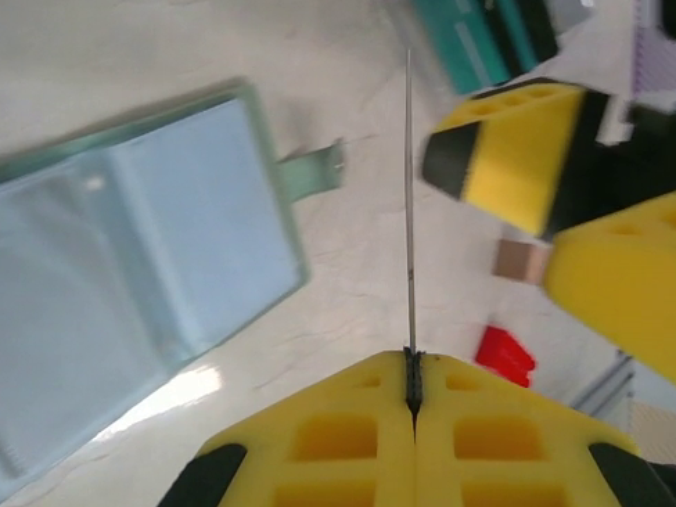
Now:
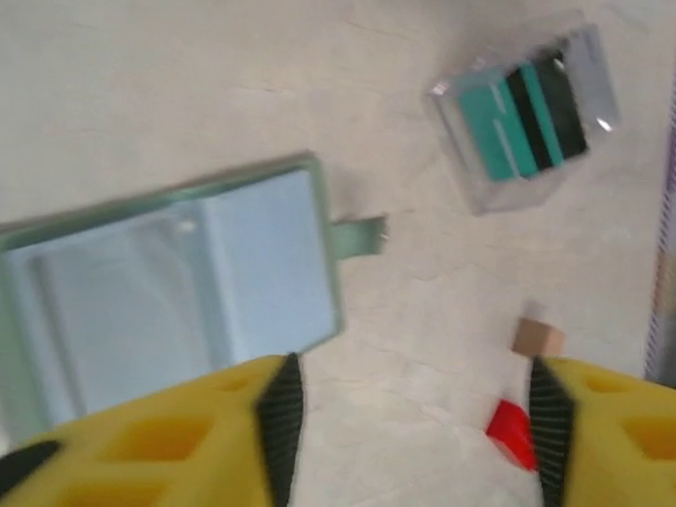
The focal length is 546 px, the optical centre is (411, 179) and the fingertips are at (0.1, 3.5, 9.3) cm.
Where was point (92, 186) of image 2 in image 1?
out of view
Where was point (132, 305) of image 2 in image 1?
[33, 291]
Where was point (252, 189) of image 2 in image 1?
[172, 128]
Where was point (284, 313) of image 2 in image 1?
[236, 272]
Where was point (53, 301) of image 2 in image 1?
out of view
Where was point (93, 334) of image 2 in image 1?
out of view
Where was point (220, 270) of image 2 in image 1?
[146, 232]
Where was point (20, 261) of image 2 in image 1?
out of view
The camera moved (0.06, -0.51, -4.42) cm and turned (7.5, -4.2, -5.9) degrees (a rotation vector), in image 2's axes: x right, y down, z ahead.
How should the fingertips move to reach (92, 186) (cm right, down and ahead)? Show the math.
Same point in image 1: out of view, so can't triangulate
Depth by eye ≈ 22.0 cm
Right of the camera = (x − centre x) × depth / focal length = (92 − 411) × 22.0 / 546 = -12.9 cm
Down from the camera = (y − centre y) × depth / focal length = (186 − 179) × 22.0 / 546 = 0.3 cm
From the fingertips = (right, down, depth) − fingertips = (-12.9, 0.3, 22.0) − (0.1, 3.5, 9.3) = (-13.0, -3.2, 12.7) cm
If I closed now, would that point be between the fingertips? no
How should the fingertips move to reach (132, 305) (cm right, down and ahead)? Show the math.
Same point in image 1: (33, 291)
Lens distortion: small
Corrected for the turn = (33, 291) rotated by (-7.5, 4.2, 5.9) degrees = (66, 323)
Shift in x = 66 − 132 = -66 px
Pixels from centre = 66 − 411 = -345 px
Depth = (focal length × move right − pixels from centre × move ahead) / shift = (546 × 0.06 − (-345) × (-4.42)) / (-66) = (32.76 − 1524.9) / (-66) = -1492.14 / (-66) = 22.6 cm
Right of the camera ≈ -11.7 cm
Down from the camera ≈ 5.3 cm
From the fingertips = (right, down, depth) − fingertips = (-11.7, 5.3, 22.6) − (0.1, 3.5, 9.3) = (-11.8, 1.8, 13.3) cm
If I closed now, would that point be between the fingertips? no
